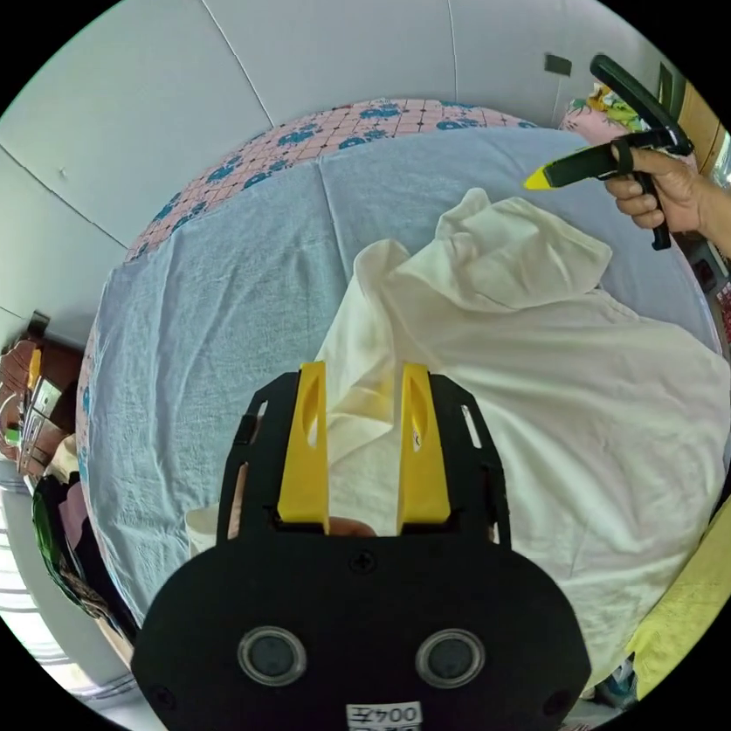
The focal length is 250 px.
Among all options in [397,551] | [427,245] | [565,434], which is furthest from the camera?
[427,245]

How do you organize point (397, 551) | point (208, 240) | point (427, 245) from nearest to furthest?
point (397, 551) < point (427, 245) < point (208, 240)

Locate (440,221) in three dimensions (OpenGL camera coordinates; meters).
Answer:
(0.108, 0.207, -0.312)

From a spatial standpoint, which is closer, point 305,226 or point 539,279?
point 539,279

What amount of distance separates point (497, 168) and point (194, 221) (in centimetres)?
67.5

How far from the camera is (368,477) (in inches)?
10.41

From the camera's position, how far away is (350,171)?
39.1 cm

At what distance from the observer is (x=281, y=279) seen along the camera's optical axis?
351mm

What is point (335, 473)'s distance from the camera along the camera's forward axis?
271mm

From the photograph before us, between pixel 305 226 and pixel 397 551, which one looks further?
pixel 305 226

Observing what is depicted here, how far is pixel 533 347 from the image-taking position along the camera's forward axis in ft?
0.859

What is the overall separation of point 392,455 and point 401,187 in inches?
15.95

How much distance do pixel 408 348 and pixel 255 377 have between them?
210mm

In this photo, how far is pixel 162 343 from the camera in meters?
0.382

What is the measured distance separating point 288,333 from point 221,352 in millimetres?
125

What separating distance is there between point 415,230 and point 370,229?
0.065 meters

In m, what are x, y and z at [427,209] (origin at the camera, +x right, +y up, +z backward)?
(0.095, 0.238, -0.327)

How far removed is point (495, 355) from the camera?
270mm

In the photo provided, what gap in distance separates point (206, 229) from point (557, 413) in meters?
0.719

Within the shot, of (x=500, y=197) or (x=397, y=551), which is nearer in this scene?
(x=397, y=551)

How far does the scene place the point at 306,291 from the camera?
33.3 centimetres

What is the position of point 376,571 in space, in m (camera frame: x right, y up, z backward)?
(0.003, -0.046, -0.043)

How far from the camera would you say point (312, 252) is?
34.7 cm
